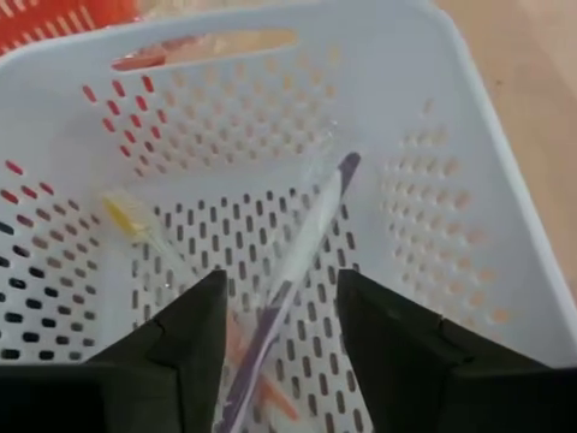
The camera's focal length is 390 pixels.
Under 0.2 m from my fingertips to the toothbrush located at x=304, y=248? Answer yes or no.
Yes
